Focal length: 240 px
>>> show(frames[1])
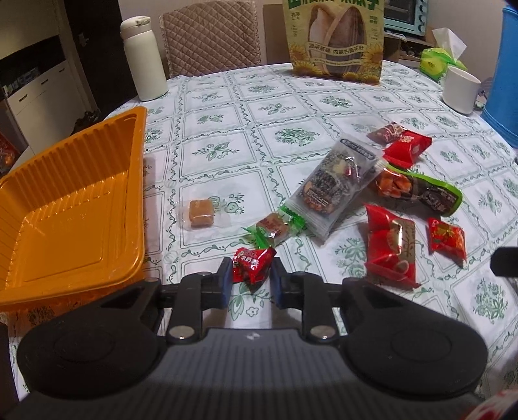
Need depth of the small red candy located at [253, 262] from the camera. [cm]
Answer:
14.9 cm.
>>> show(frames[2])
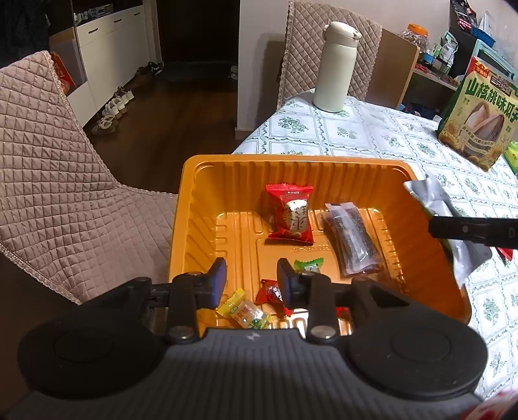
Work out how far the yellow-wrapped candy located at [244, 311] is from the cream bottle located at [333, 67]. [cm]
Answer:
42.6 cm.
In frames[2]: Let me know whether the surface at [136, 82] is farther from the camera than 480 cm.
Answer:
No.
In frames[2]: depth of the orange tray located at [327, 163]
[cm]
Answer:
25.1 cm.
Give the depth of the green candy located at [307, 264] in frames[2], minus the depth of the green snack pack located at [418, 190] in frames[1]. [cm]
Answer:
5.6 cm.
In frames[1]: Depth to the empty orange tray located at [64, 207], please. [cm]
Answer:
23.9 cm.
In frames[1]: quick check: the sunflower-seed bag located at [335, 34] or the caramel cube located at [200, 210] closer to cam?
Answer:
The caramel cube.
